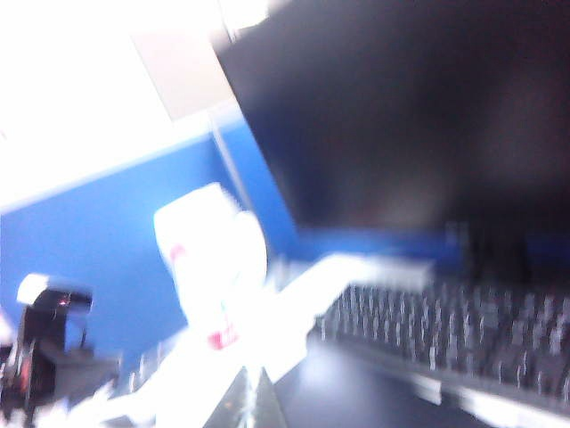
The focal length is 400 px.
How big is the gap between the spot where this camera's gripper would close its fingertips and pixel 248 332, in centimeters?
63.1

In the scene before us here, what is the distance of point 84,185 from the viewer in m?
0.753

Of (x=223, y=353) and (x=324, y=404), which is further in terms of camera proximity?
(x=223, y=353)

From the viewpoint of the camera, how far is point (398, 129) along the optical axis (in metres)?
0.478

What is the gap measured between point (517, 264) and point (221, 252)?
0.529m

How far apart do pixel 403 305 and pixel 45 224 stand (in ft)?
2.019

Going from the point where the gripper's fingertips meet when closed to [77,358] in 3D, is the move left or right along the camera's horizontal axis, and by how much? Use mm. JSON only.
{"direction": "left", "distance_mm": 204}

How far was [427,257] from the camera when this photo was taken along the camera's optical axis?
0.725m

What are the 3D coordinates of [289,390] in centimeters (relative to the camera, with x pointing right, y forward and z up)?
(0.0, 51.2, -22.3)

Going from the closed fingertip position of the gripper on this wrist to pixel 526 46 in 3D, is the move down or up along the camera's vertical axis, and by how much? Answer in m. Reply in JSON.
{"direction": "up", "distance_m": 0.176}

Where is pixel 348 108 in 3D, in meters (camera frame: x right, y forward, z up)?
(0.074, 0.514, 0.132)

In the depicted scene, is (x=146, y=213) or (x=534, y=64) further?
(x=146, y=213)

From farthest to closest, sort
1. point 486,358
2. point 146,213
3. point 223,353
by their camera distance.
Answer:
point 146,213 → point 223,353 → point 486,358

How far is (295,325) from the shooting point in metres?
0.665

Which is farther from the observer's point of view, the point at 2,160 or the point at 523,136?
the point at 2,160

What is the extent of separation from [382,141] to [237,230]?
1.352 ft

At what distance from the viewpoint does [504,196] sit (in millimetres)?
429

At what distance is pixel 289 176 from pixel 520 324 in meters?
0.397

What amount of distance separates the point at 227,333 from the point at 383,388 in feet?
0.961

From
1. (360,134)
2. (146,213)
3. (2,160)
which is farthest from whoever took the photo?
(2,160)

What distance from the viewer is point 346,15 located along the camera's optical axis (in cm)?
44.6

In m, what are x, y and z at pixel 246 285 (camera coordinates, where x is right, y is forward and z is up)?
(-0.093, 0.855, -0.154)

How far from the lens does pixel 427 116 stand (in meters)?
0.441

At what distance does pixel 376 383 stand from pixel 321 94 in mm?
362

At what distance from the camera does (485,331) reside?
452 mm

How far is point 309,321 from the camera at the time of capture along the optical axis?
65.5 centimetres

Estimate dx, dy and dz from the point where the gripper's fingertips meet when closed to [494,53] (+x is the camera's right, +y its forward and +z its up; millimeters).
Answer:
(191, 265, 179)
